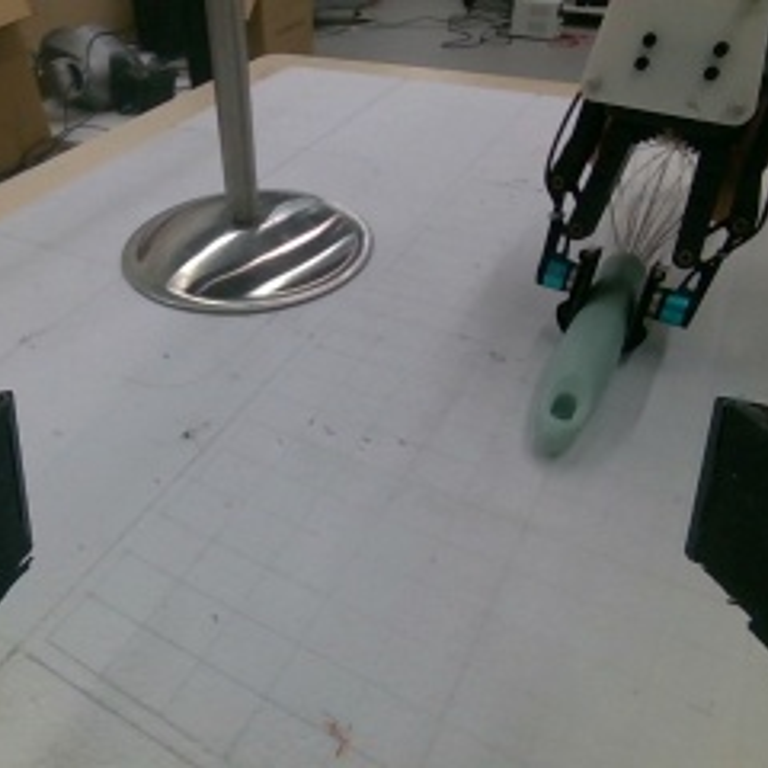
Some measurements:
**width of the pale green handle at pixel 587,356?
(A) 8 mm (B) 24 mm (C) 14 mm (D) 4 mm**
B

